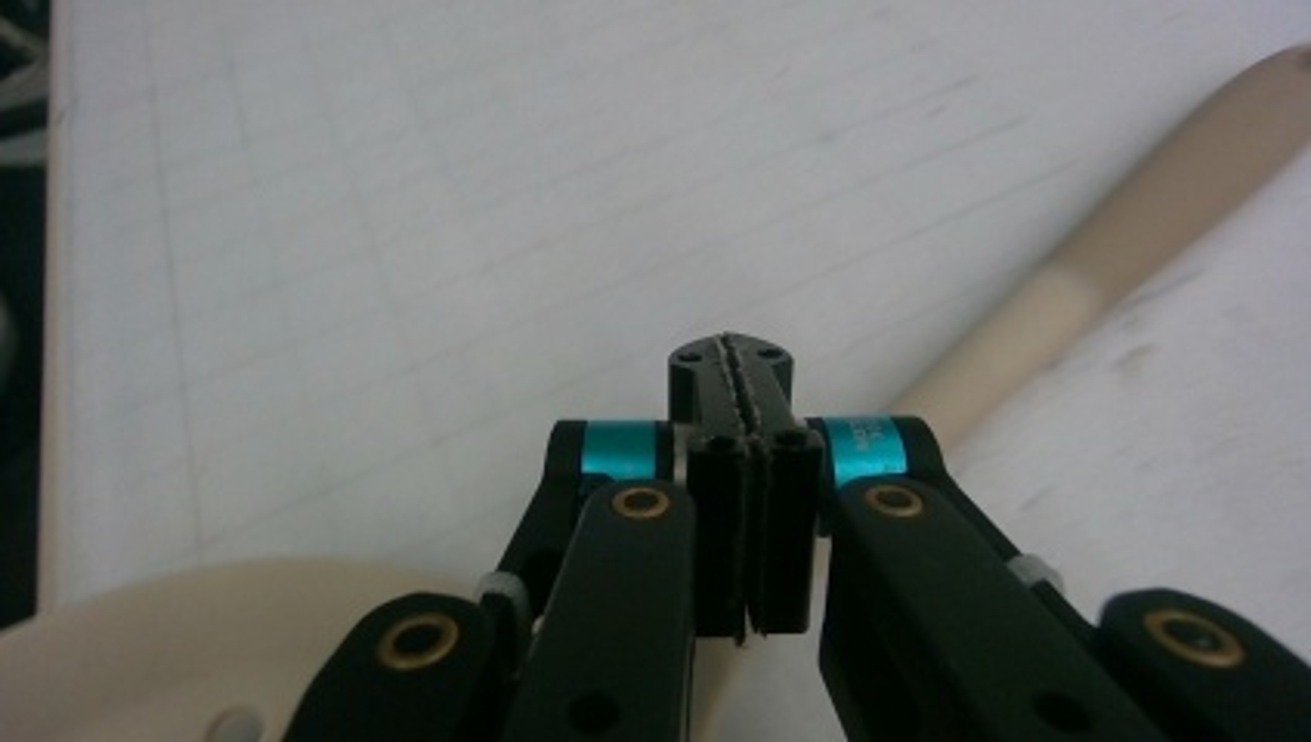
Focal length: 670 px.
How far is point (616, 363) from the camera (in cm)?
14.3
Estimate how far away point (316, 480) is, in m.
0.133
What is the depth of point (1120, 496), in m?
0.122
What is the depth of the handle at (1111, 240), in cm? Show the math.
True size: about 2.0 cm
Edge pixels: (1088, 214), (1147, 281)
Size in pixels = sqrt((1147 - 1088)^2 + (281 - 214)^2) = 89 px
Depth = focal length * true size / size in pixels = 670 * 2.0 / 89 = 15.1 cm
